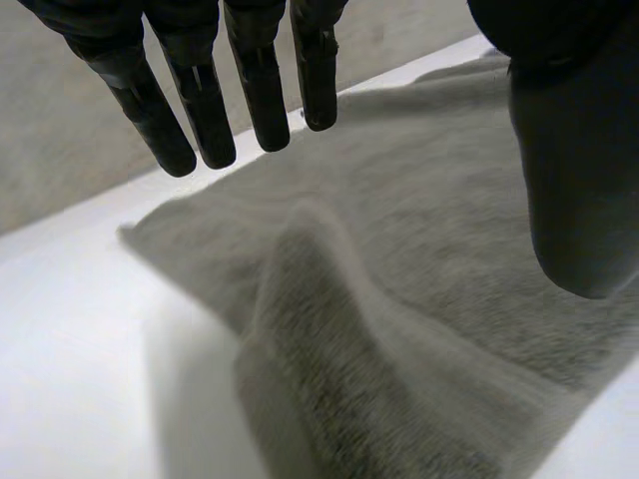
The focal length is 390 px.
- Which is further off, the point at column 123, row 366 or the point at column 82, row 65?
- the point at column 82, row 65
- camera to the point at column 8, row 320 distance pls
Answer in centimetres. Write numbers in words.
- thirty-four centimetres
- Does the point at column 285, row 54 lie beyond 200 centimetres of the camera? Reply YES or NO.
- NO
- Are the camera and the point at column 46, row 403 separated by more than 60 centimetres? Reply YES or NO.
- NO
- How much more remote from the camera is the point at column 428, row 37 than the point at column 137, row 206? Answer in centimetres. Write numbers in words.
- twenty-nine centimetres
- How much distance lies between the point at column 137, row 206 and the point at column 46, row 403, point to point? Answer in centimetres. Write numbers in words.
- thirty-one centimetres
